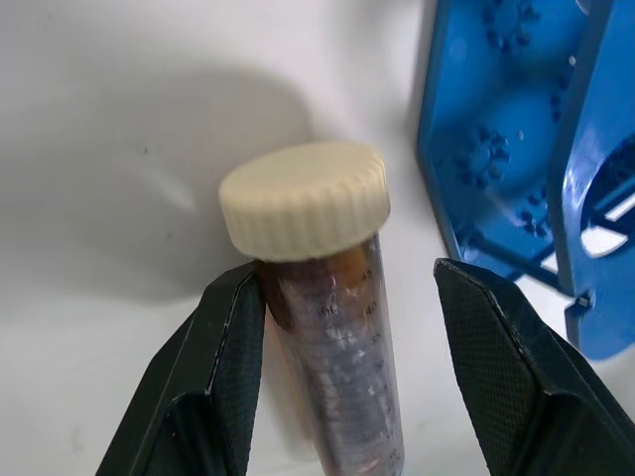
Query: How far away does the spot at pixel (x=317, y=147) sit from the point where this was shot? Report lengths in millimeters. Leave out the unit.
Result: 95
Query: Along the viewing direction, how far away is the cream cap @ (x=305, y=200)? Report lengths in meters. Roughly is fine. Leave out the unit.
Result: 0.08
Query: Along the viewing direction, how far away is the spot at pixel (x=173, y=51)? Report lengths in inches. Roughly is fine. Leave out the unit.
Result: 3
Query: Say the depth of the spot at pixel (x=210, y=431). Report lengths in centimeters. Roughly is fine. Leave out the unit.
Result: 6
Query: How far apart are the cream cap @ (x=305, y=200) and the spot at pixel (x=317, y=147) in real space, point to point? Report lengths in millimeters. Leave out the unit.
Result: 24
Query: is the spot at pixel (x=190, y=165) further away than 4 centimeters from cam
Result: Yep.
